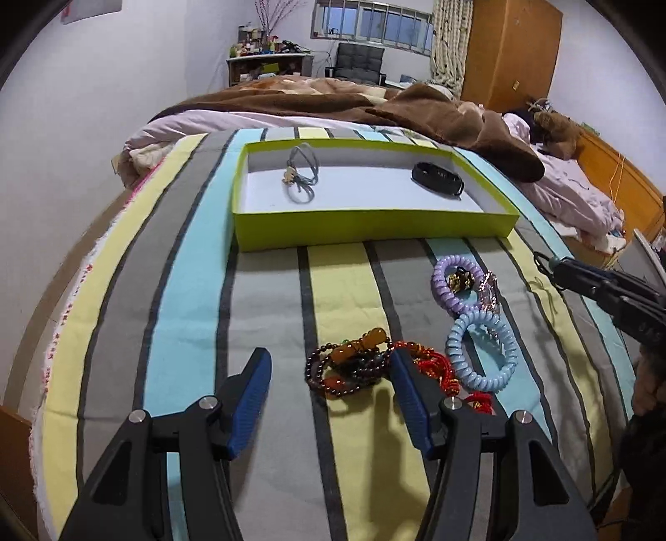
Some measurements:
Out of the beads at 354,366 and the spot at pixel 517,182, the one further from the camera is the spot at pixel 517,182.
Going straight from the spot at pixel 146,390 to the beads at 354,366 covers 0.116 meters.
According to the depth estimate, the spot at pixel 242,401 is 0.079 meters from the camera.
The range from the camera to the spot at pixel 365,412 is 0.118 meters.
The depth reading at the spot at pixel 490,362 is 0.140 meters.
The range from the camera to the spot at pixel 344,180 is 0.256 meters.
